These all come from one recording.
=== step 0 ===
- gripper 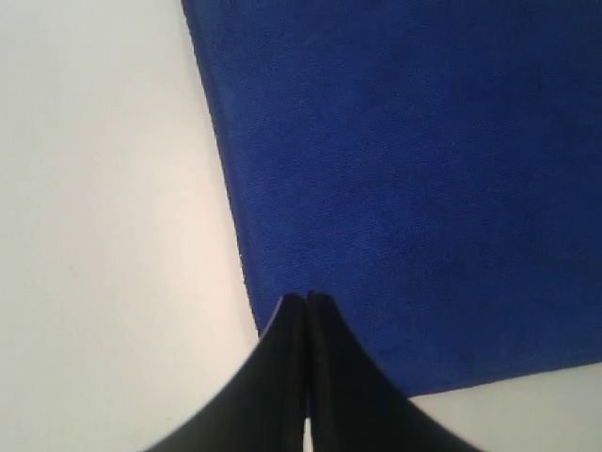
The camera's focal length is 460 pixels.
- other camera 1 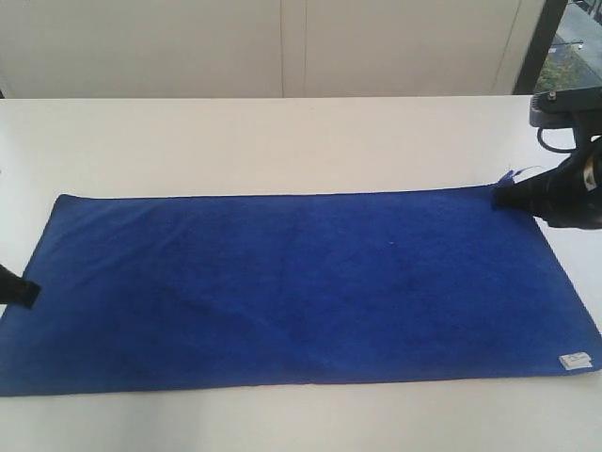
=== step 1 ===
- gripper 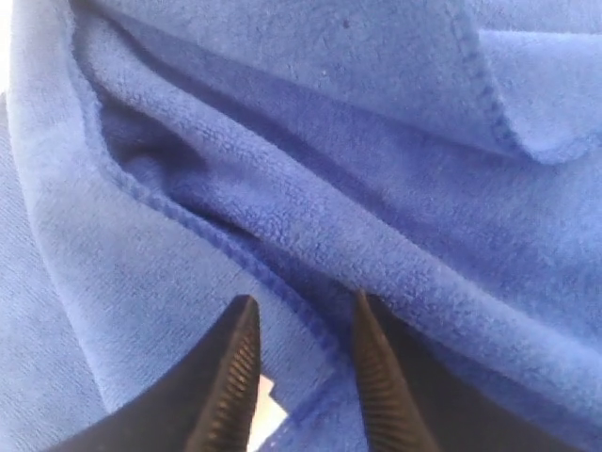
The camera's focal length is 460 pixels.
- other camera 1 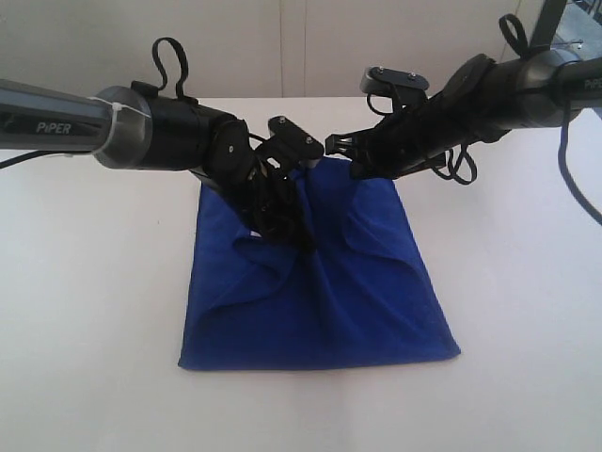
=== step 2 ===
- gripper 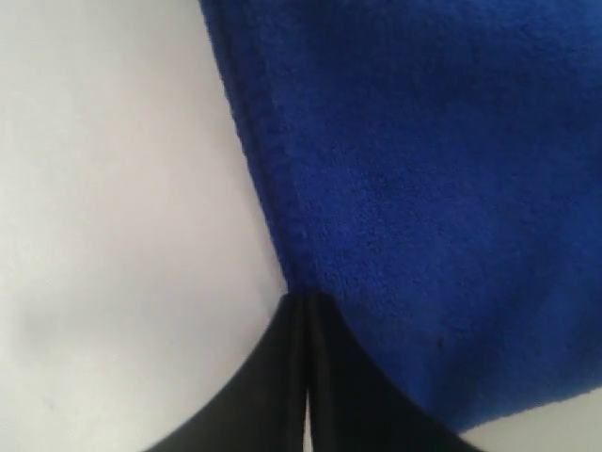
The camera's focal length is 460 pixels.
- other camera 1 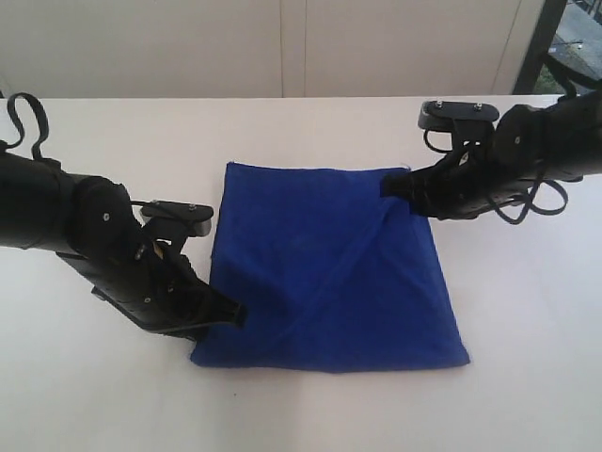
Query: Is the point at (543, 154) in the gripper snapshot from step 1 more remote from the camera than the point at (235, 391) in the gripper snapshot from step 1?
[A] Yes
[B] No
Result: [A] Yes
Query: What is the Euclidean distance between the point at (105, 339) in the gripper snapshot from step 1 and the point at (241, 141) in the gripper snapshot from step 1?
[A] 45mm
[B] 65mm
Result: [B] 65mm
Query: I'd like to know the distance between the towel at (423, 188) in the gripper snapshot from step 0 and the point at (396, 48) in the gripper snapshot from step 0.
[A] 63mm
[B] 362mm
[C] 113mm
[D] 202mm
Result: [A] 63mm
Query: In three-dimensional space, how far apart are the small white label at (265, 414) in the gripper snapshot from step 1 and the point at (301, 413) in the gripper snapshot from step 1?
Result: 10mm
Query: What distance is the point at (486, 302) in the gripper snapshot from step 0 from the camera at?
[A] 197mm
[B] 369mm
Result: [A] 197mm
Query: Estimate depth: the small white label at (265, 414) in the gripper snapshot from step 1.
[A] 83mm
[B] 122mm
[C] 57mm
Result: [B] 122mm
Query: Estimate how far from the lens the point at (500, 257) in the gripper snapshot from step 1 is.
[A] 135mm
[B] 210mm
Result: [A] 135mm
